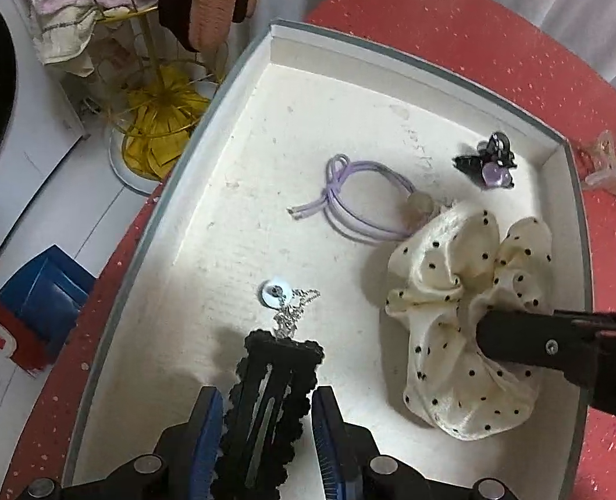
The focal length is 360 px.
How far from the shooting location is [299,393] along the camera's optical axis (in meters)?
0.117

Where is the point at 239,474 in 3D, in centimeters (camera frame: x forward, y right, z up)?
(10.5, -2.2, -7.7)

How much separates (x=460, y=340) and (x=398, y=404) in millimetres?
39

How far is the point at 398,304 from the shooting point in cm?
14.1

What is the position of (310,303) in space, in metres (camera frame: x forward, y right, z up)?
(0.153, 0.001, -0.023)

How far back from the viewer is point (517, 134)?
0.206 metres

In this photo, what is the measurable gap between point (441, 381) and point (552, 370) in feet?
0.277

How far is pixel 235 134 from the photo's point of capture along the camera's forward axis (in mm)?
186

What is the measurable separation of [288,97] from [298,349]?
149 mm

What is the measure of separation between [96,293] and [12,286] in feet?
2.378

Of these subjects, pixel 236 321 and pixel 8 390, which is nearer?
pixel 236 321

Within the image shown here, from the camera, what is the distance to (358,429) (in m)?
0.092

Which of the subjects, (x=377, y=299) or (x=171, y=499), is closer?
(x=171, y=499)

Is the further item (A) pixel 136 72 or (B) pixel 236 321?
(A) pixel 136 72

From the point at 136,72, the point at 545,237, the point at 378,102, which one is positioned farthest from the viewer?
the point at 136,72

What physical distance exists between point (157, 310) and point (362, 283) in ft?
0.297

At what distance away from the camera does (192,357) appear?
0.453 feet

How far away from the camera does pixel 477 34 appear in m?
0.298

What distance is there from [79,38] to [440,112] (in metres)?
0.480

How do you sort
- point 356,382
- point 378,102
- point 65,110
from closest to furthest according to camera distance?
point 356,382 → point 378,102 → point 65,110

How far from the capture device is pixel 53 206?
74.0 centimetres

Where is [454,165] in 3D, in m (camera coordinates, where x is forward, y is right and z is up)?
(0.198, 0.087, 0.052)

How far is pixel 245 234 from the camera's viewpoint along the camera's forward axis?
16.2cm
